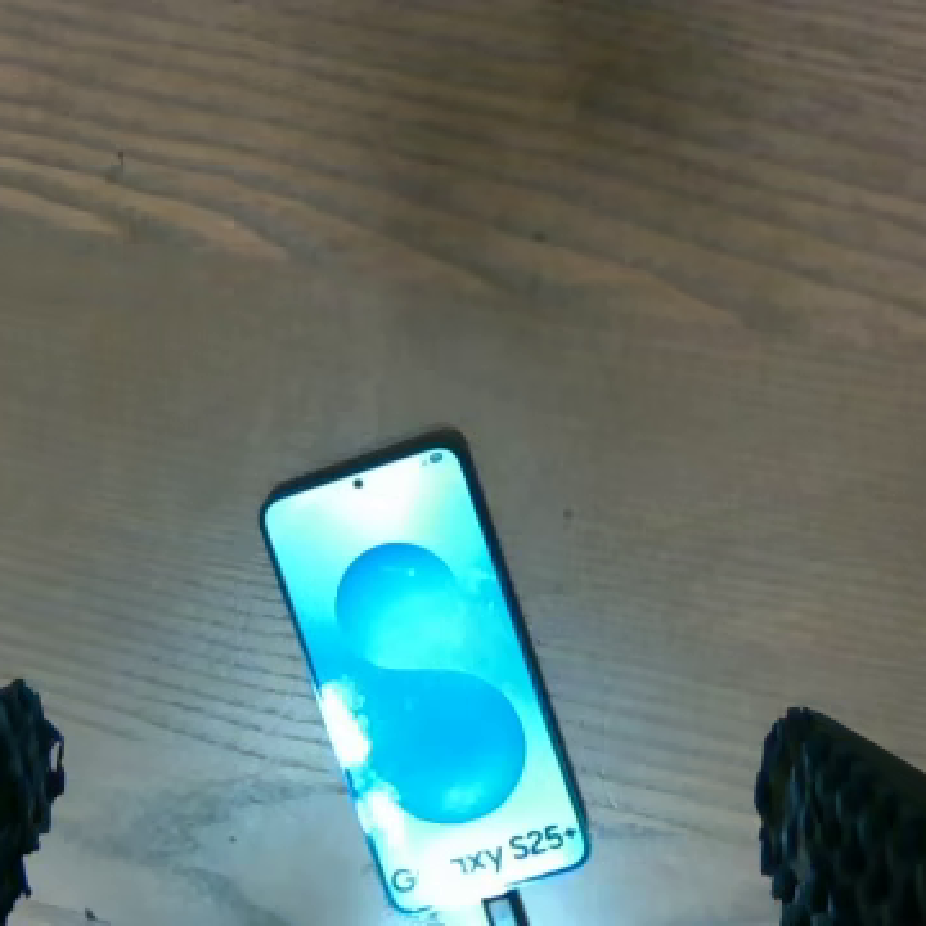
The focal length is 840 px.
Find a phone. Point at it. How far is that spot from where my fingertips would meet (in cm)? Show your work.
Where the fingertips would meet: pixel (397, 759), depth ~ 9.5 cm
Phone: pixel (389, 567), depth ~ 29.0 cm
Forward = object depth - fingertip depth = 29.0 - 9.5 = 19.5 cm
Right of the fingertips ~ -0.5 cm
Down from the fingertips ~ 0.2 cm
Distance = sqrt(forward**2 + right**2 + down**2) = sqrt(19.5**2 + (-0.5)**2 + 0.2**2) = 19.5 cm
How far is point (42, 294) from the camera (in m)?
0.299
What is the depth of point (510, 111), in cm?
29.1
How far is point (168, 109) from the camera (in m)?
0.295
